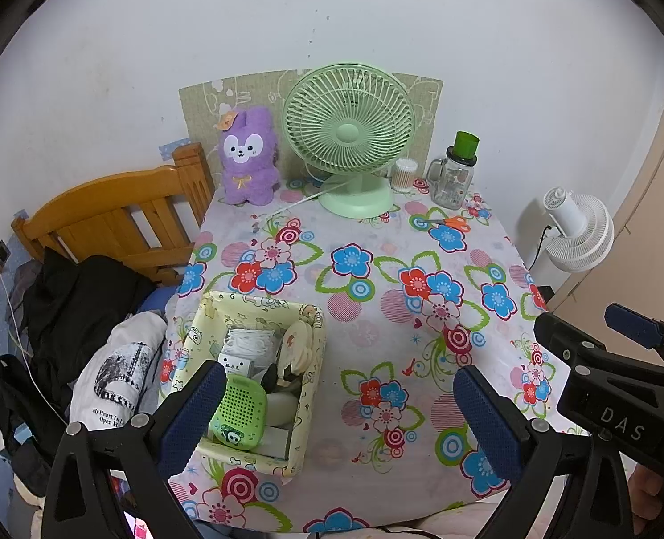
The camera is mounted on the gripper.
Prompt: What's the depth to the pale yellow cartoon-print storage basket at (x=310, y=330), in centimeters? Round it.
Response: 31 centimeters from the camera.

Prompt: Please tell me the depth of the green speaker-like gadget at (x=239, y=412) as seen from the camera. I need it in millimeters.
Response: 270 millimeters, roughly.

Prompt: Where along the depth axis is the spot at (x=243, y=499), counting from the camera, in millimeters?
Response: That's 244 millimeters.

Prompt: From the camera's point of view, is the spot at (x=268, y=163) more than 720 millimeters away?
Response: Nope

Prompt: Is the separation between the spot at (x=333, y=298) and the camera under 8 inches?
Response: Nope

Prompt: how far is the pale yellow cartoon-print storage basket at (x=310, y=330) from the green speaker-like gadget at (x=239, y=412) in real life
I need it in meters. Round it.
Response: 0.13 meters or so.

